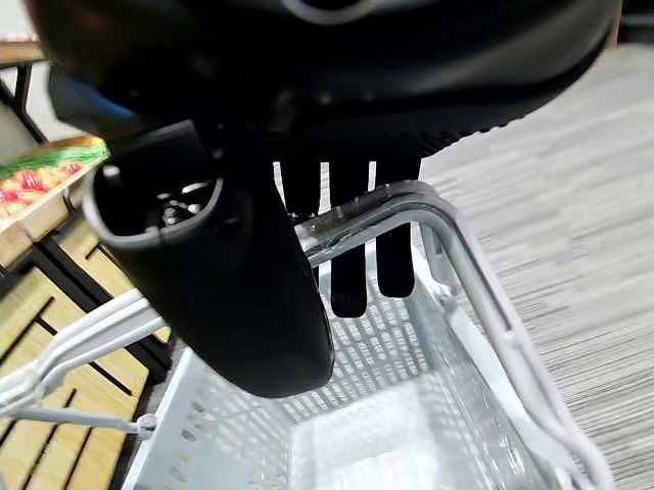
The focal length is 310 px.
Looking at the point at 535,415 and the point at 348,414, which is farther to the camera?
the point at 348,414

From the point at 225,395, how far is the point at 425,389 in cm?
25.8

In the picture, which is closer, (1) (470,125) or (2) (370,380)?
(1) (470,125)

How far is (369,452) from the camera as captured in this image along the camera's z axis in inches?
15.17

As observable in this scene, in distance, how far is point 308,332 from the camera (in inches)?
2.90

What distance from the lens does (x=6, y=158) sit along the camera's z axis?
3.601 feet

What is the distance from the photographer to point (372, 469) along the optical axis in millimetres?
372

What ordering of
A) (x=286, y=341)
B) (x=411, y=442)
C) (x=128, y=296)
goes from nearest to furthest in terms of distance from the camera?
(x=286, y=341) < (x=128, y=296) < (x=411, y=442)

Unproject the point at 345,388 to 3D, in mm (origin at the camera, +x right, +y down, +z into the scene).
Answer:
(28, 187, 432)

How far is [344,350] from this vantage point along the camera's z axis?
411 millimetres

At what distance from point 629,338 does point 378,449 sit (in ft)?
2.222

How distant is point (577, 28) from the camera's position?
0.155 ft

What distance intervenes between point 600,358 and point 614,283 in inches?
9.93

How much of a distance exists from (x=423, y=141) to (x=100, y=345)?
0.151 meters

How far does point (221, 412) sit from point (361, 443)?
7.76 inches

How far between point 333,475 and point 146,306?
0.371 m

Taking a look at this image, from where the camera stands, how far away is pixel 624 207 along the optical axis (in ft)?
3.276

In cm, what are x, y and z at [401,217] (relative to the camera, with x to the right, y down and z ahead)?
(2.3, -1.2, 9.5)

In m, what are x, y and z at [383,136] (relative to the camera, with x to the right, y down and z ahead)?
(0.012, -0.025, 0.063)

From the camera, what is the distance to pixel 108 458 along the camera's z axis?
776mm

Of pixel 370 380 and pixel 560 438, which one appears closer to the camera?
pixel 560 438

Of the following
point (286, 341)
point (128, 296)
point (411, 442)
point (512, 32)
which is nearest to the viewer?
point (512, 32)

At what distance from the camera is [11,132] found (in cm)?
115.0
